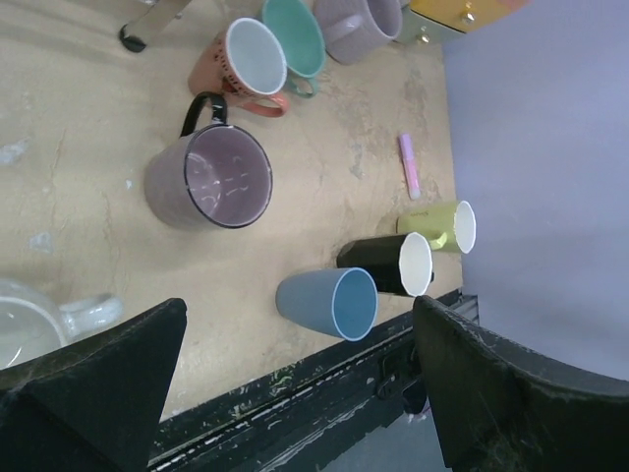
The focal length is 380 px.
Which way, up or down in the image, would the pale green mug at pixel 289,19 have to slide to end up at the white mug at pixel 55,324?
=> down
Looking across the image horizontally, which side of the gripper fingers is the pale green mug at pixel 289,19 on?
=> left
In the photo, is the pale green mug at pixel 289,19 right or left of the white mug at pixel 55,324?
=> right
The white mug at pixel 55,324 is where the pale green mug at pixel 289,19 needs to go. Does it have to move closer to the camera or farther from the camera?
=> closer
